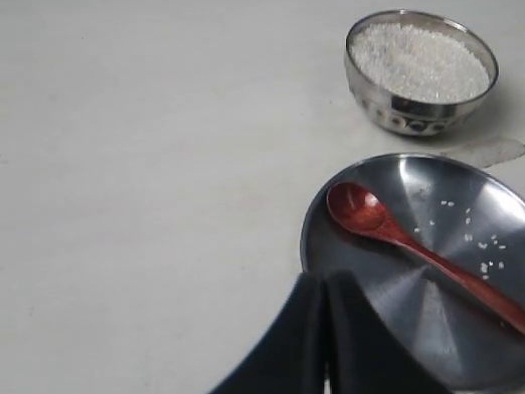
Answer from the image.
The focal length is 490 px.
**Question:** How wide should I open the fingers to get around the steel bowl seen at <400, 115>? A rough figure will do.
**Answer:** Approximately 13 cm.

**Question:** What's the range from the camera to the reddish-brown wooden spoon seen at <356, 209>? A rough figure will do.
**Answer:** Approximately 40 cm.

